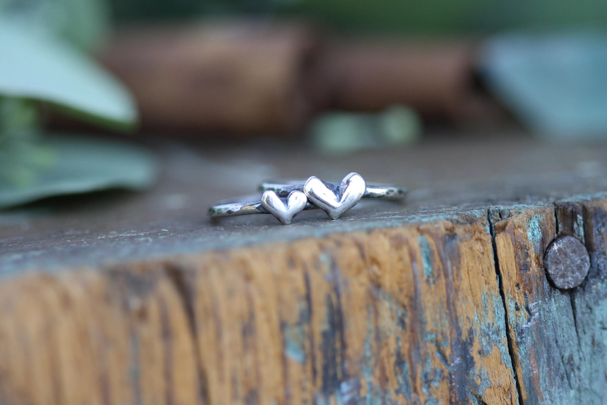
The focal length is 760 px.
distance camera the large silver heart at pixel (336, 194)
Report lengths in inches. Roughly is fine. 4
distance camera the thin silver band at pixel (368, 192)
Report lengths in inches. Roughly is fine. 4
distance camera the rusty nail head at pixel (567, 262)
Report lengths in inches. Roughly is fine. 4
